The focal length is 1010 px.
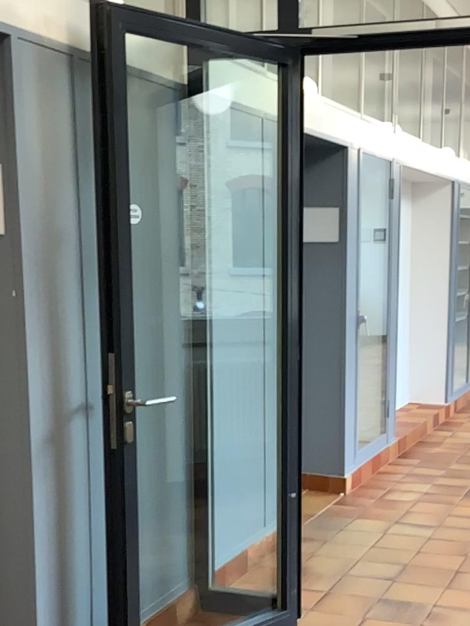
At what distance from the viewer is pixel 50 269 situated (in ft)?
10.8

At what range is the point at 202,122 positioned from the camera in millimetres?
4200

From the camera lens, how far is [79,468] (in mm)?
3362

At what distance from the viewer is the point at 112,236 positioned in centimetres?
331

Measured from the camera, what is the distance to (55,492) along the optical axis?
10.9 ft

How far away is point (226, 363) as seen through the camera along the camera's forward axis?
4.36m

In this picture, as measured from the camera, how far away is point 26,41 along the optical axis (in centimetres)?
321

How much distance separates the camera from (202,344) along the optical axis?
423 centimetres

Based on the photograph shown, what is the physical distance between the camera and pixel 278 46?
150 inches

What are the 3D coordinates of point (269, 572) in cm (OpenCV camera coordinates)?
(15, 119, 454)
